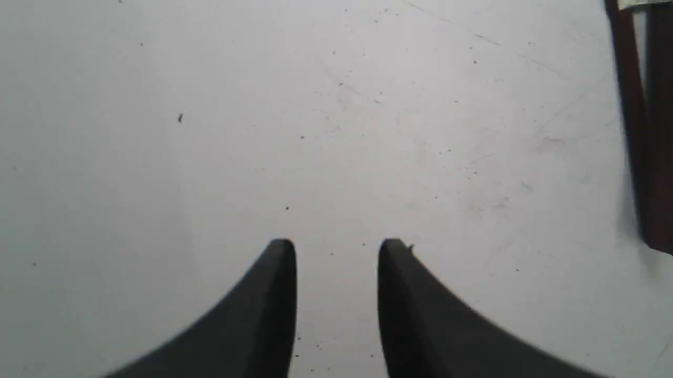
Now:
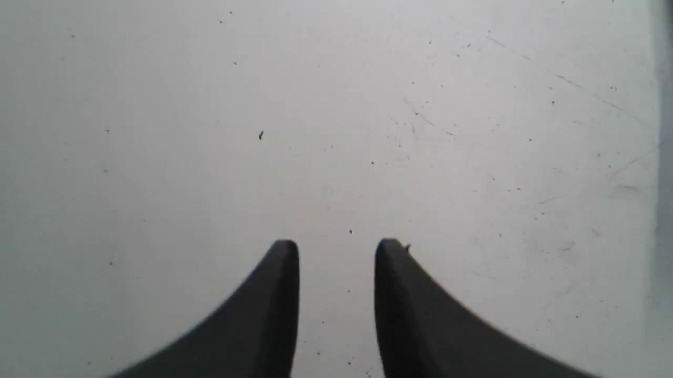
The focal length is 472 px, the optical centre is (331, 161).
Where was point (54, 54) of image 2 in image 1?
out of view
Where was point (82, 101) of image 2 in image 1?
out of view
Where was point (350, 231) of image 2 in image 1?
[286, 209]
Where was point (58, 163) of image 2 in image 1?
out of view
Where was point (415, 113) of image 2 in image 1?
[340, 84]
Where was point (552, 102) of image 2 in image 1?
[474, 62]
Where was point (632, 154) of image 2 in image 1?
[555, 107]
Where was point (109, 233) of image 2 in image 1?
[28, 237]
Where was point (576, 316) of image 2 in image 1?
[515, 268]
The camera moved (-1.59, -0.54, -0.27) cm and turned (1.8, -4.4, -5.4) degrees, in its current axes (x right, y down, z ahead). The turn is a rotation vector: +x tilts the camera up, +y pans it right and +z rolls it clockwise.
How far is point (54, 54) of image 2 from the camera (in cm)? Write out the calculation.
Match in image 1: out of view, so can't triangulate
Depth by eye: about 20.2 cm
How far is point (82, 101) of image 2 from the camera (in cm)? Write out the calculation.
Match in image 1: out of view, so can't triangulate
Depth by eye: about 20.6 cm
